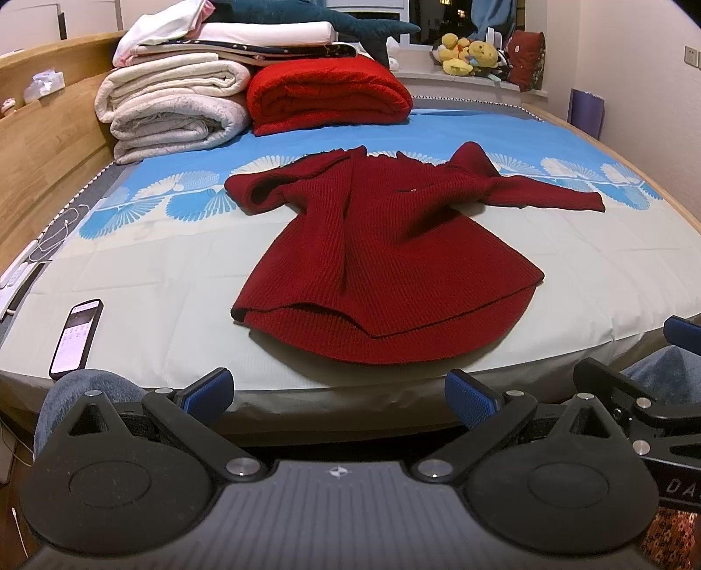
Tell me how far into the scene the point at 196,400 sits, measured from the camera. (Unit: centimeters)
Depth: 10.4 cm.
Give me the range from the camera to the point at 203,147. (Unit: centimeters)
The camera is 99.6 cm from the point at 203,147.
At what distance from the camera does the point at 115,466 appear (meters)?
I'd say 0.051 m.
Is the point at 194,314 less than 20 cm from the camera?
no
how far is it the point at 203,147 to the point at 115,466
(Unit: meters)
About 1.180 m, straight-line.
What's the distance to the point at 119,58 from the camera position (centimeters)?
Maybe 79.6 cm.
